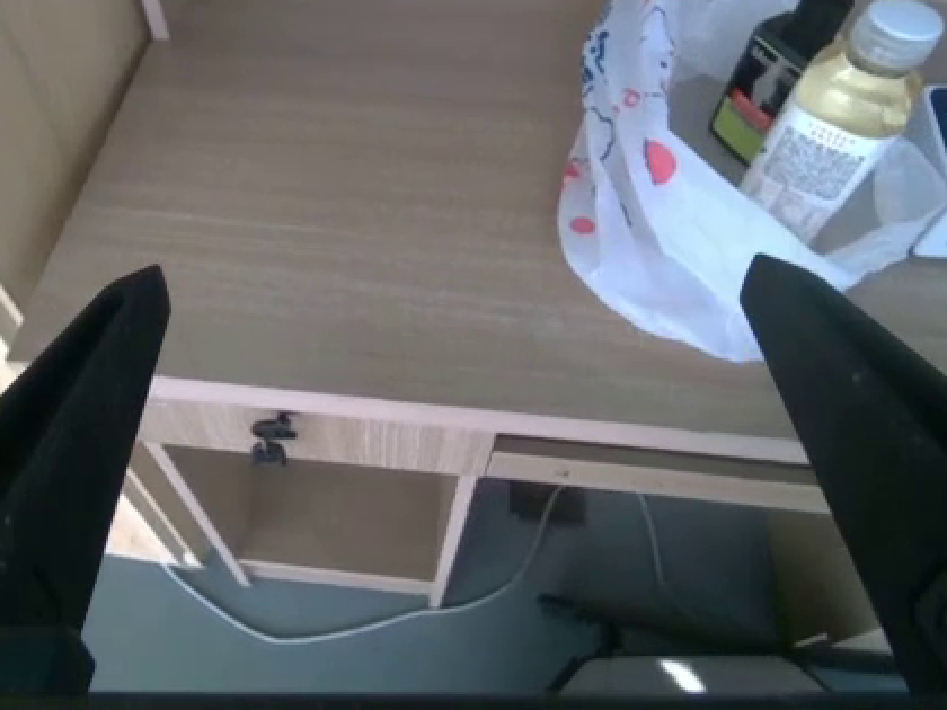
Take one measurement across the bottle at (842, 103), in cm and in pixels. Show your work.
Real span ≈ 6.0 cm
Edge pixels: (804, 72), (889, 141)
Span in pixels = sqrt((889 - 804)^2 + (141 - 72)^2) = 109 px
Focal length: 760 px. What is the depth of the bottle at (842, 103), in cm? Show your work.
Depth = focal length * real span / span in pixels = 760 * 6.0 / 109 = 41.8 cm
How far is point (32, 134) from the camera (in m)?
0.506
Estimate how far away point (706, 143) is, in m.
0.576
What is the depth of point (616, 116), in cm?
47.9
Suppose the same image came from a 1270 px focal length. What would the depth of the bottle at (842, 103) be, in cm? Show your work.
Depth = focal length * real span / span in pixels = 1270 * 6.0 / 109 = 69.9 cm
